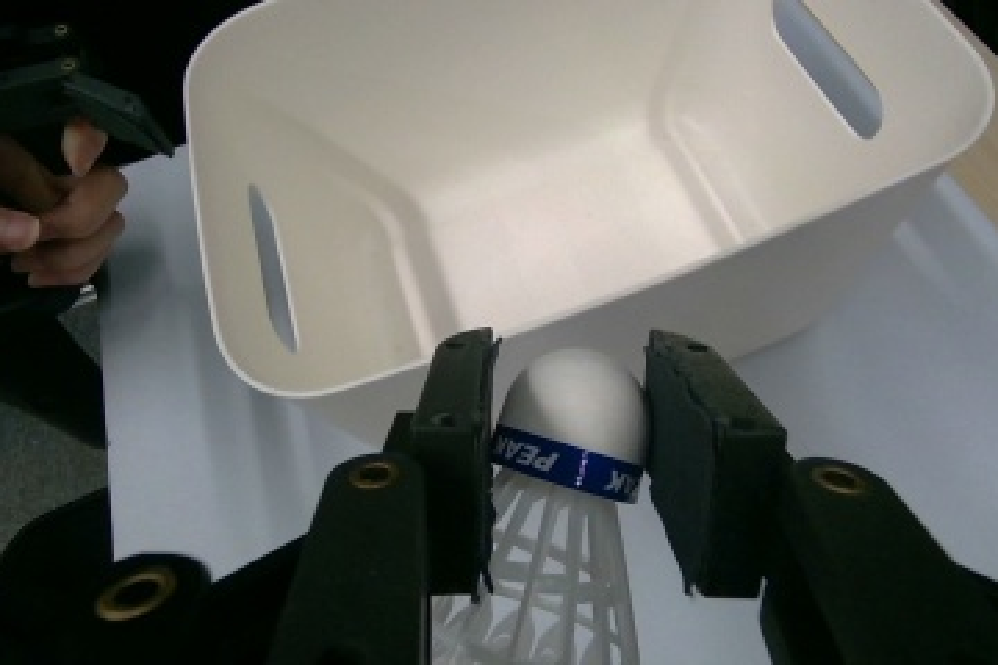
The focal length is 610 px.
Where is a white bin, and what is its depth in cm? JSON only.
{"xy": [564, 173], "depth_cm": 37.0}
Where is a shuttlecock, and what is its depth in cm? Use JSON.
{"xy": [586, 394], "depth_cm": 8.8}
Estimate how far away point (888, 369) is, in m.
0.30
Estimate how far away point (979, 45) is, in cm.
39.1
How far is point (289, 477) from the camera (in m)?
0.32
